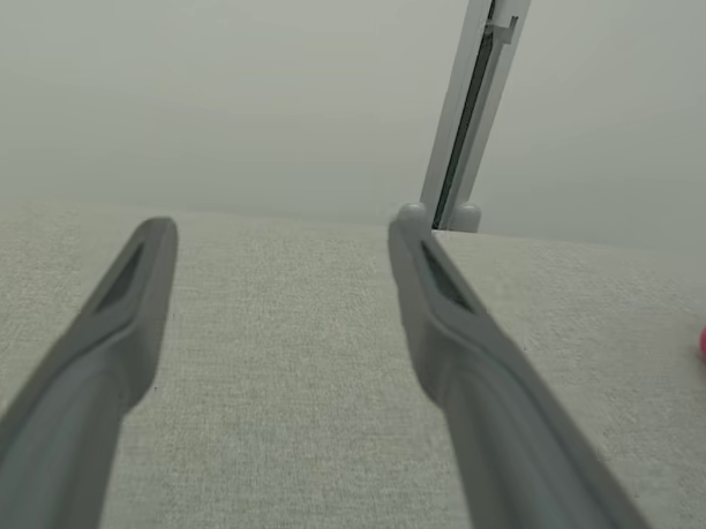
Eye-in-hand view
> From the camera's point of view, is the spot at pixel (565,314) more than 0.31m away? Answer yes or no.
Yes.
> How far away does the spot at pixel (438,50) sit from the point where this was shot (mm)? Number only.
698
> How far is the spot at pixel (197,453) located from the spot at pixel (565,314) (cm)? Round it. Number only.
25
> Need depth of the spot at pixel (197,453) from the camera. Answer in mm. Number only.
245
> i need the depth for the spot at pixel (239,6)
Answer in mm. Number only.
629
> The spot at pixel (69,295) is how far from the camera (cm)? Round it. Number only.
32
